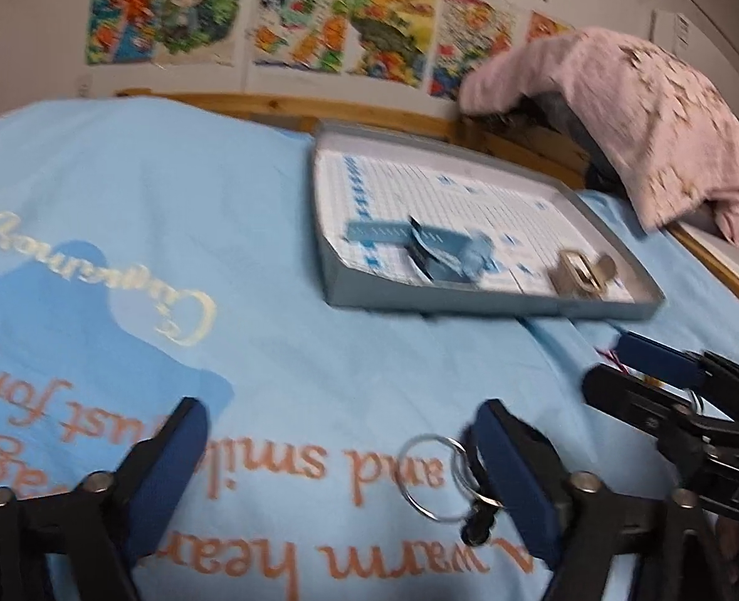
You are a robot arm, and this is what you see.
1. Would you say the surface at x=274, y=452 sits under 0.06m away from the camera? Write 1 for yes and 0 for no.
0
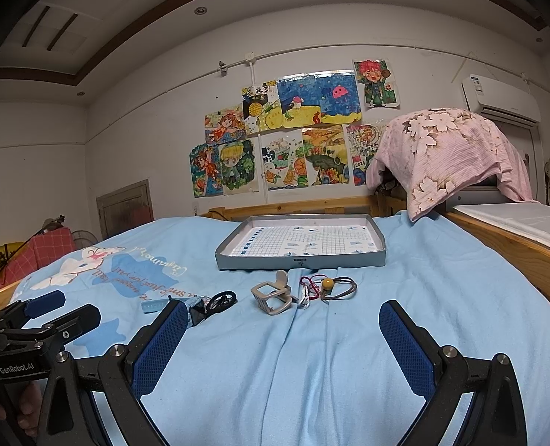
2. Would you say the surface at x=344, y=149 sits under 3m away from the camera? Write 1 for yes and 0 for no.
1
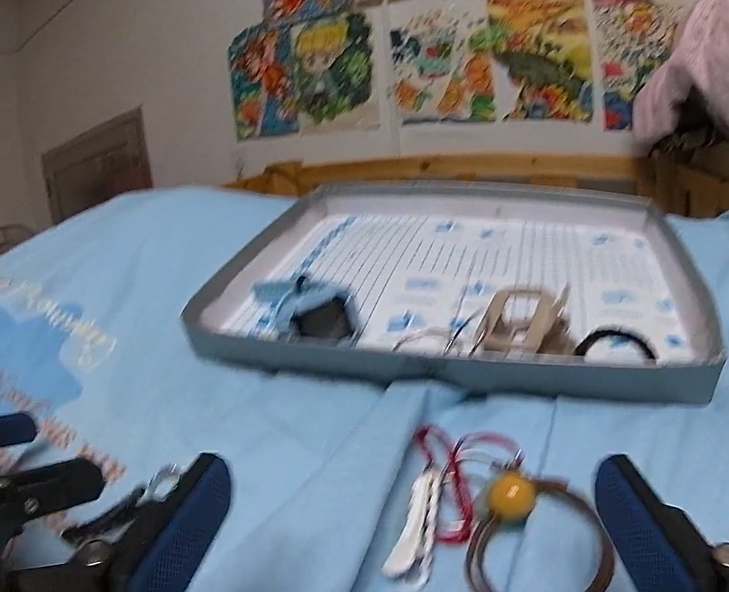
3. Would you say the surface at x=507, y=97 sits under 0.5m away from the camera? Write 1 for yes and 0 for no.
0
